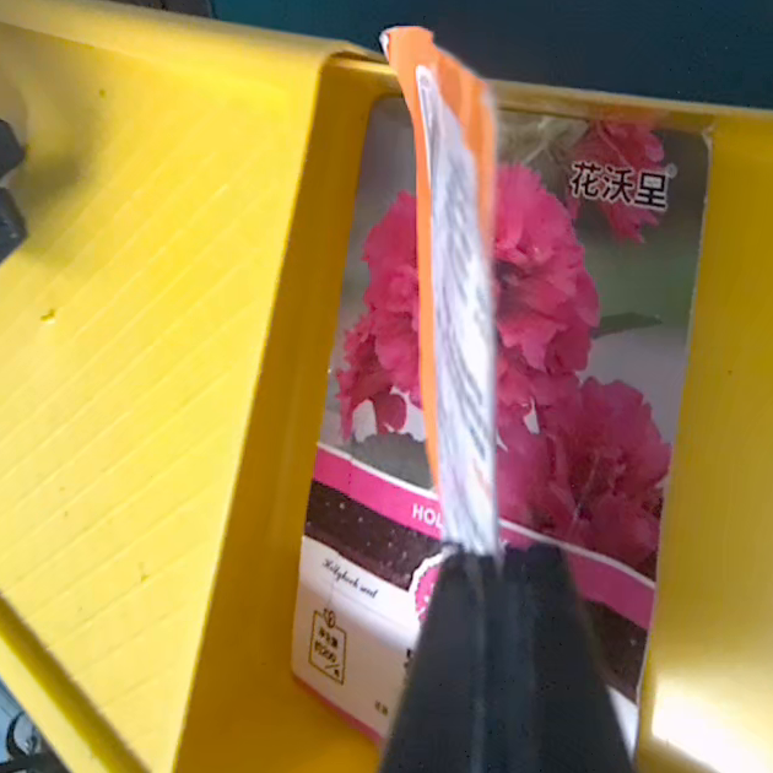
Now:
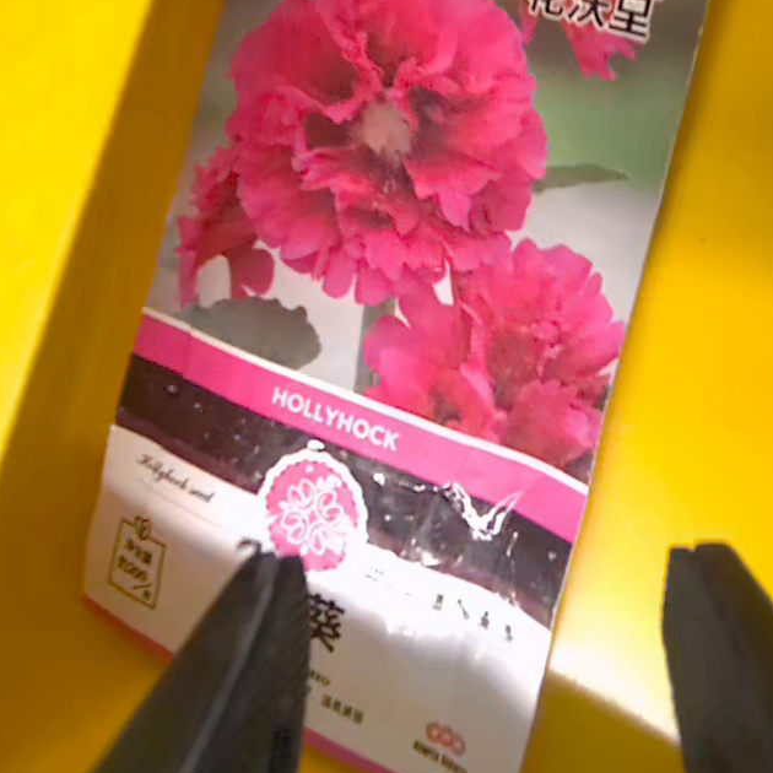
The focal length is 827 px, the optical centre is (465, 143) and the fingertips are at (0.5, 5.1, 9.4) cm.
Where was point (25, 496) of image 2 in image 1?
[241, 591]
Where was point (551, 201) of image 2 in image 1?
[607, 345]
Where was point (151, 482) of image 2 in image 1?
[333, 581]
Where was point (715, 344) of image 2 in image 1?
[743, 461]
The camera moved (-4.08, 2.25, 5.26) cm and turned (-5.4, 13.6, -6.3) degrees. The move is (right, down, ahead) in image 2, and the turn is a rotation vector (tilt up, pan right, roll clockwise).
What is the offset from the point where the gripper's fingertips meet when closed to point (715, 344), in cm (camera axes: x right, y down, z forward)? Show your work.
Same point in image 1: (743, 461)
Lens distortion: small
Corrected for the turn = (743, 461) rotated by (5.4, -13.6, 6.3) degrees = (503, 379)
Disparity in x = 503 - 715 = -212 px
Pixels from centre = 503 - 465 = 38 px
Depth = (focal length × move right - pixels from centre × move ahead) / disparity = (827 × (-4.08) - 38 × 5.26) / (-212) = (-3374.16 - 199.88) / (-212) = -3574.04 / (-212) = 16.9 cm
Right of the camera ≈ 5.1 cm
Down from the camera ≈ 3.8 cm
Offset = (right, down, depth) - fingertips = (5.1, 3.8, 16.9) - (0.5, 5.1, 9.4) = (4.6, -1.3, 7.5) cm
Would closing now pinch that exact spot? no
